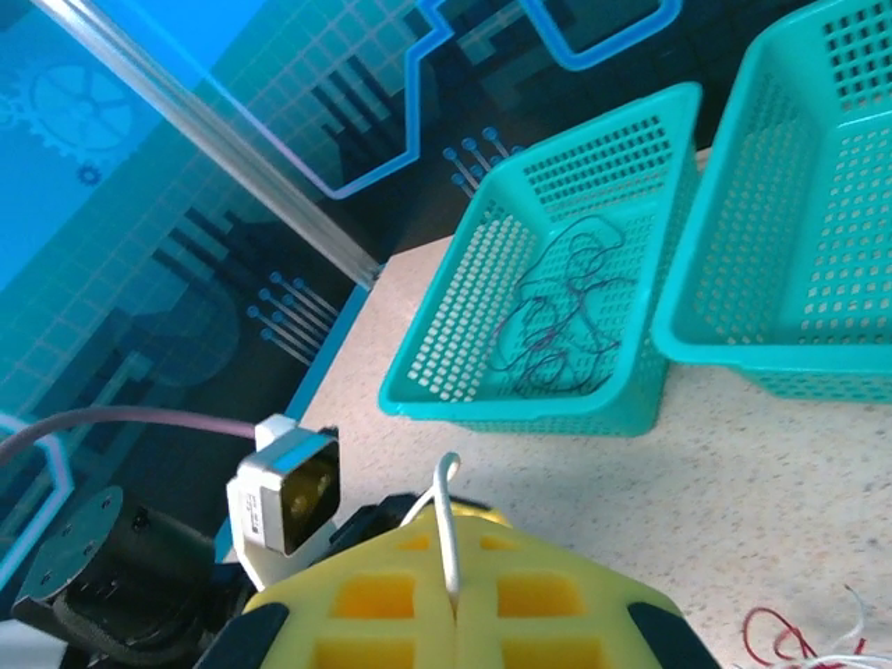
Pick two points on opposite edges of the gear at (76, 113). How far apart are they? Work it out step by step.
True size ≈ 13.6 cm
Opposite edges: (76, 64), (76, 159)
Size in the image = 159 − 64 = 95 px
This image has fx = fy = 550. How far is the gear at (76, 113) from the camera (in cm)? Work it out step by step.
Depth = focal length × true size / size in the image = 550 × 13.6 / 95 = 78.7 cm
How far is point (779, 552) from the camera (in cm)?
32.2
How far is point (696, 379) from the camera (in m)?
0.429
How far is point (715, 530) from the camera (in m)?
0.354
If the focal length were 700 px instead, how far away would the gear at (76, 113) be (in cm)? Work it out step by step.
Depth = focal length × true size / size in the image = 700 × 13.6 / 95 = 100.2 cm
